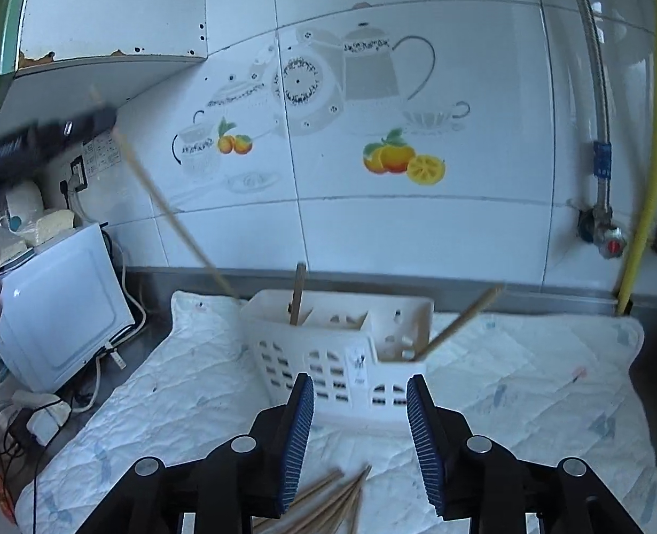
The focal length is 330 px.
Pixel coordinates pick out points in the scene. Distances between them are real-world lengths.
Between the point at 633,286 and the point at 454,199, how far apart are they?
0.273m

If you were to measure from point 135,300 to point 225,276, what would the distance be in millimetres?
327

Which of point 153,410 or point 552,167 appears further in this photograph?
point 153,410

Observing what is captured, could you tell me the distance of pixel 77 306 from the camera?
0.505 m

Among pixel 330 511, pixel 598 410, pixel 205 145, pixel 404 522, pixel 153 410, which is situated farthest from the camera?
pixel 205 145

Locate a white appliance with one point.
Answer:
[59,307]

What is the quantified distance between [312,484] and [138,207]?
0.600 m

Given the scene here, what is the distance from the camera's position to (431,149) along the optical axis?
1.167 feet

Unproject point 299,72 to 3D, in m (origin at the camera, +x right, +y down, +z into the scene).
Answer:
(-0.041, -0.253, 0.373)

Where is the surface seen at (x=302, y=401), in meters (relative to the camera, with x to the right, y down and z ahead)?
(-0.009, 0.043, 0.099)

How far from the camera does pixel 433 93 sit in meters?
0.326

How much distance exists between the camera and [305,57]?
36.2cm

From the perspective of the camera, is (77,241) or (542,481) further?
(77,241)

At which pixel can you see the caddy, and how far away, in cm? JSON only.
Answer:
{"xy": [337, 360], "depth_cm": 30.1}

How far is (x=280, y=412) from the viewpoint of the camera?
0.304 feet

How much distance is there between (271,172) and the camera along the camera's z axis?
0.450 meters

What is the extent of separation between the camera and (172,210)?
1.823ft

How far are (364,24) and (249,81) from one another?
0.175 metres

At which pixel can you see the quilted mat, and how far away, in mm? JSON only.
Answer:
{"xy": [518, 376], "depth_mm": 362}

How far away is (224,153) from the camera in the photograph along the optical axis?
46.5 centimetres
